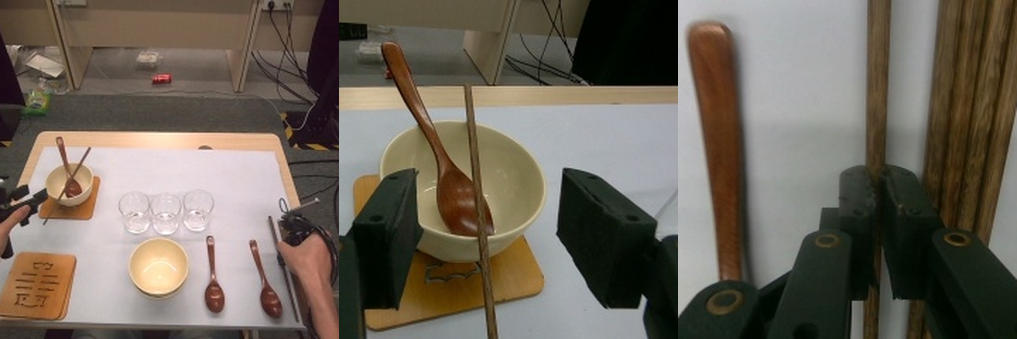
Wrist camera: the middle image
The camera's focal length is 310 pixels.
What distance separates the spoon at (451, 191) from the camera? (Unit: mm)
234 mm

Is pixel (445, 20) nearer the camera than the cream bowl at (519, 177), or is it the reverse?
the cream bowl at (519, 177)

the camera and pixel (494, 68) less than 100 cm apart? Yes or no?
no

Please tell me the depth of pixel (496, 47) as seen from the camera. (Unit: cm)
178.8 cm

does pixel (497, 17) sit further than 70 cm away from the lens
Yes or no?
yes

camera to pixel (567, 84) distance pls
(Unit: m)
2.180 m

